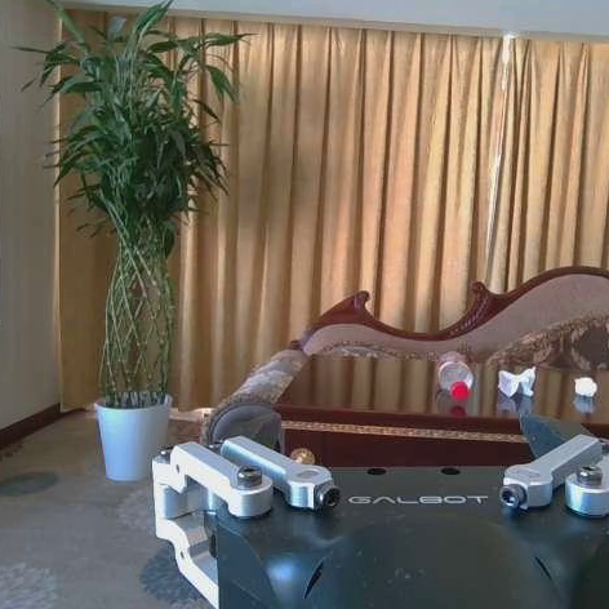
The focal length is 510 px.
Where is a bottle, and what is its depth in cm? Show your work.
Position in the image: (456, 377)
Endpoints: (438, 375), (472, 375)
Size in the image = 472 - 438 = 34 px
Physical size ~ 6.9 cm
Distance = focal length * physical size / size in the image = 510 * 6.9 / 34 = 103.5 cm
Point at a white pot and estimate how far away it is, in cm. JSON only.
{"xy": [134, 434], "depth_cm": 227.8}
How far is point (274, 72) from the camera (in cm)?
289.1
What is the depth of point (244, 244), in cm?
297.6
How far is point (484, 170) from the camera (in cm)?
294.7
